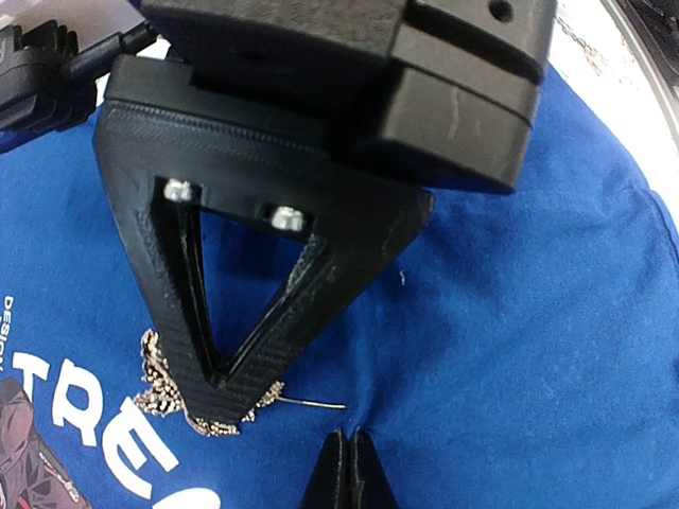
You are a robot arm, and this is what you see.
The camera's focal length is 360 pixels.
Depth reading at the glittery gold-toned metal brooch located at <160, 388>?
From the lens, the glittery gold-toned metal brooch located at <160, 388> is about 10.2 cm away.
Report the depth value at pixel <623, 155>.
Along the camera's viewing axis, pixel <623, 155> is 11.6 cm out.
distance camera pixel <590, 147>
Measured from the camera, pixel <590, 147> is 11.7 cm away.
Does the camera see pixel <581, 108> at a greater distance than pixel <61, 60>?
yes
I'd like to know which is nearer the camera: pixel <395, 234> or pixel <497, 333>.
In the depth comparison of pixel <395, 234> and pixel <497, 333>, the closer one is pixel <395, 234>.
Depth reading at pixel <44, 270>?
From the viewpoint of this photo, pixel <44, 270> is 12.1 cm away.
